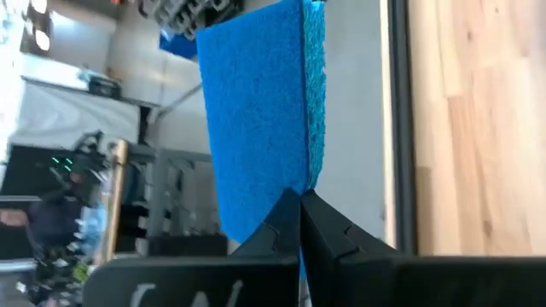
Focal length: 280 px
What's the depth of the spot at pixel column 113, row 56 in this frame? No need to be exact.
466 cm.
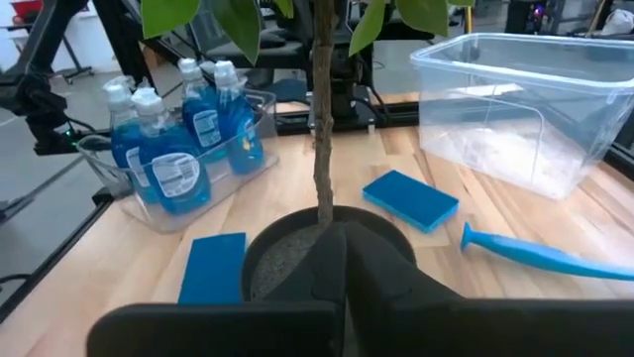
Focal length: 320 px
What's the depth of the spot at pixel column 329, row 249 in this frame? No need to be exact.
8 cm.
